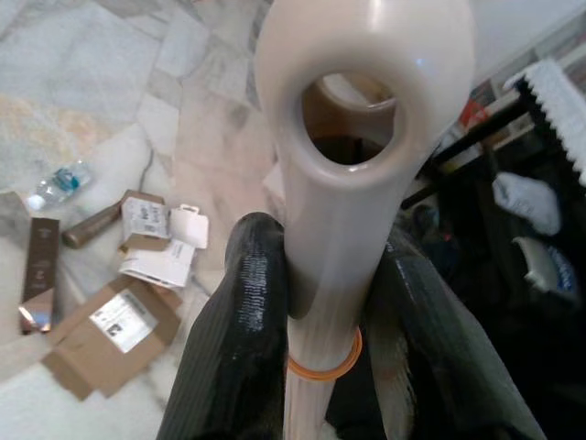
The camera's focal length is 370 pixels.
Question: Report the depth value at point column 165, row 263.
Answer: roughly 31.9 in

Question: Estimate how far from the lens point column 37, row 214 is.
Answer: roughly 28.5 in

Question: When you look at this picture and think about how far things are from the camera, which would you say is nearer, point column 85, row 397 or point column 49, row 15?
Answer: point column 85, row 397

